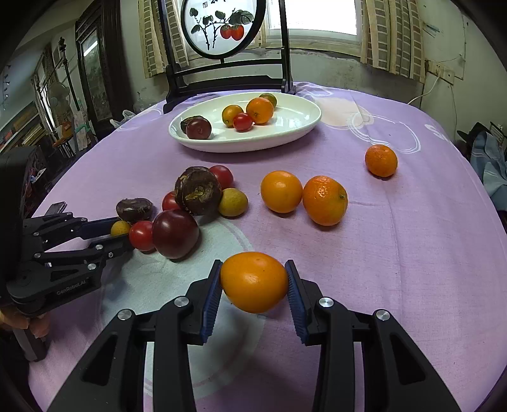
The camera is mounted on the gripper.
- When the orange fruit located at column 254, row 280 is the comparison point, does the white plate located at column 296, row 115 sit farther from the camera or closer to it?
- farther
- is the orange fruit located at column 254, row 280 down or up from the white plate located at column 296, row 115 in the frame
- down
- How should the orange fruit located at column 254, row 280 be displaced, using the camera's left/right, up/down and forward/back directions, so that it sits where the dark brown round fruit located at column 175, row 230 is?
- 2.4 inches left, then 0.8 inches up, then 1.7 inches forward
